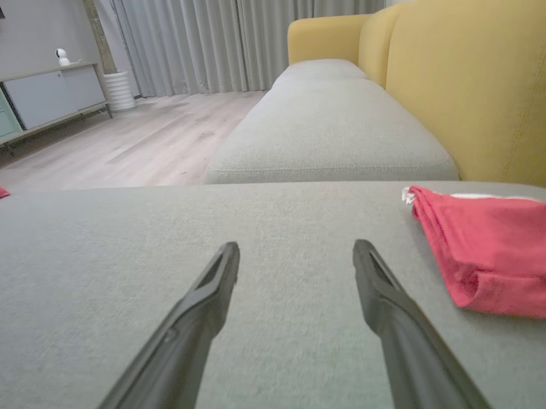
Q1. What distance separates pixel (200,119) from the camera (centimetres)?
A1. It's about 256.6 centimetres away.

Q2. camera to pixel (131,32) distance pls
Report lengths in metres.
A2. I'd estimate 3.606 metres.

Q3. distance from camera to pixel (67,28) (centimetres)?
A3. I'd estimate 282.0 centimetres.

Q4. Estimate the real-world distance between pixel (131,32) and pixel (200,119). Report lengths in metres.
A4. I'd say 1.991 metres.

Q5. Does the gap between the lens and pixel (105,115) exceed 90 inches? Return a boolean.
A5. True

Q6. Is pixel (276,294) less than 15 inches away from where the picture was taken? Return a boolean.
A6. True

